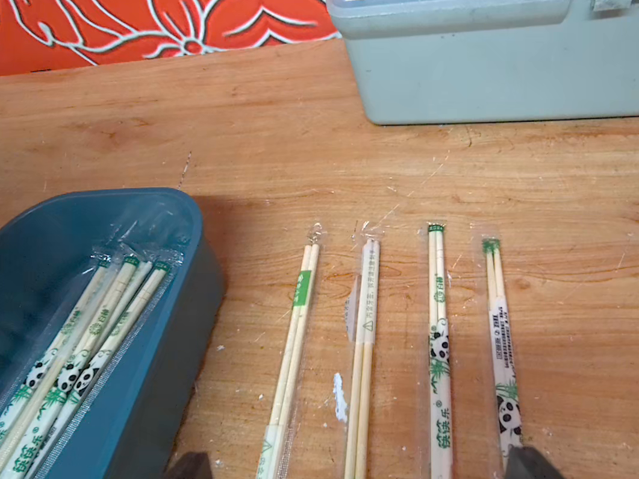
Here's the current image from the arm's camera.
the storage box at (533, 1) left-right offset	right: 111 mm
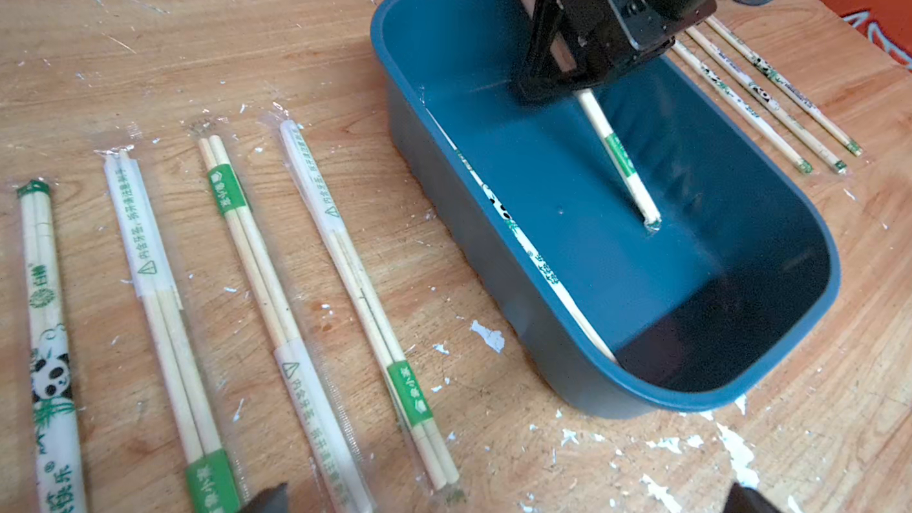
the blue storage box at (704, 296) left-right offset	right: 121 mm
